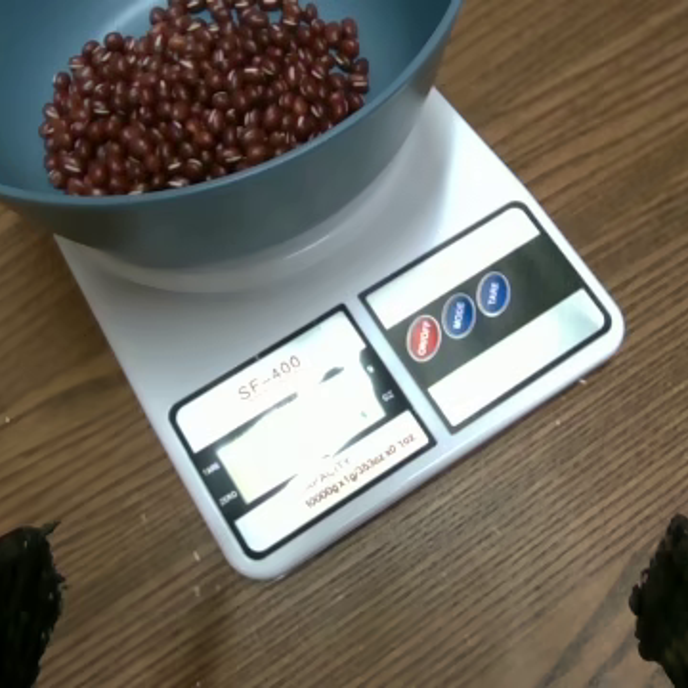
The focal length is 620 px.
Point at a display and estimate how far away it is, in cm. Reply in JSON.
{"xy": [302, 427], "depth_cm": 19.9}
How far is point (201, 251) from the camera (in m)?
0.17
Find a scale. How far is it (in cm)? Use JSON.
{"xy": [331, 360], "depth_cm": 20.5}
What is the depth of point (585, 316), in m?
0.21
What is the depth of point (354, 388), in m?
0.20
